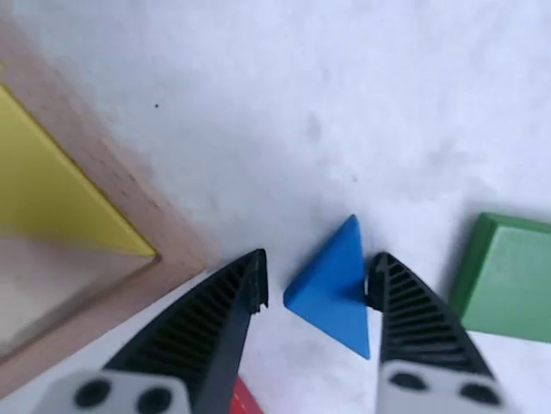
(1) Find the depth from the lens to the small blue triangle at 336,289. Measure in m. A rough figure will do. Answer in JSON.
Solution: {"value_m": 0.11}
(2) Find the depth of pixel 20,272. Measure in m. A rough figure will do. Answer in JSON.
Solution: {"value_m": 0.11}
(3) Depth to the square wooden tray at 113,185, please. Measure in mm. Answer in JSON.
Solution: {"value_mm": 92}
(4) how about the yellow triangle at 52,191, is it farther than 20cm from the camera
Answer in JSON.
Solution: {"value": false}
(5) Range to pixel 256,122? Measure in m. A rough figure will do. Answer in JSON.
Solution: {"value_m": 0.09}
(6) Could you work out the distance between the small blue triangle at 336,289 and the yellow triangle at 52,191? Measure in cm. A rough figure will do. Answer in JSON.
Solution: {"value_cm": 8}
